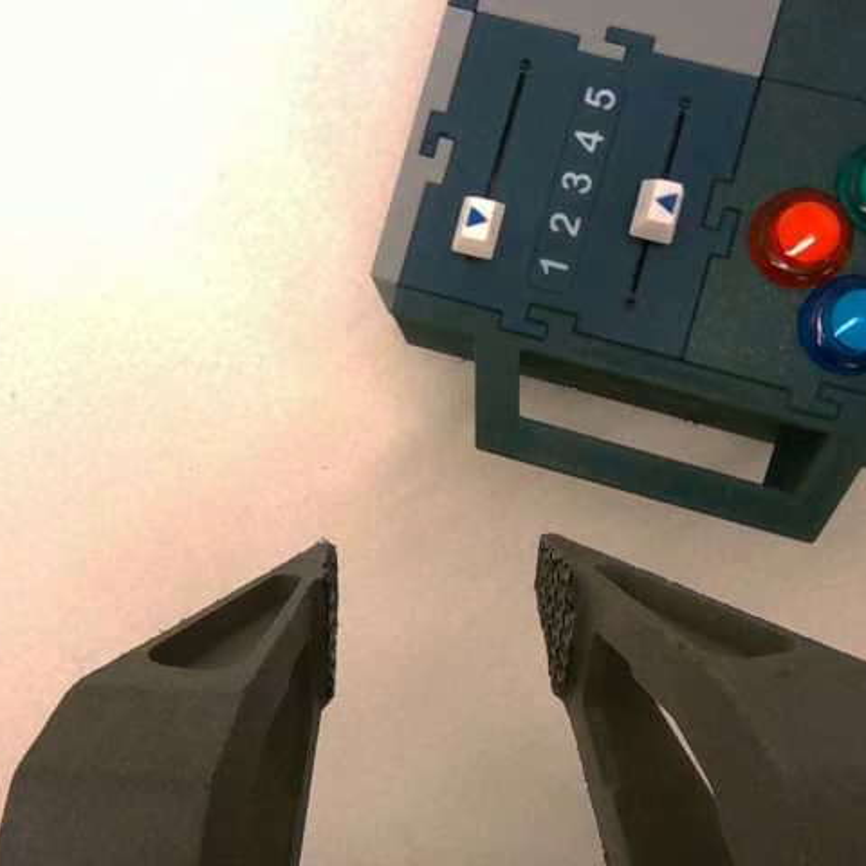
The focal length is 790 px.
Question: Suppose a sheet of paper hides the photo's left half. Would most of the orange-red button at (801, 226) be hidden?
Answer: No.

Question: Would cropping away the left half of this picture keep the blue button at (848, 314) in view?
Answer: Yes.

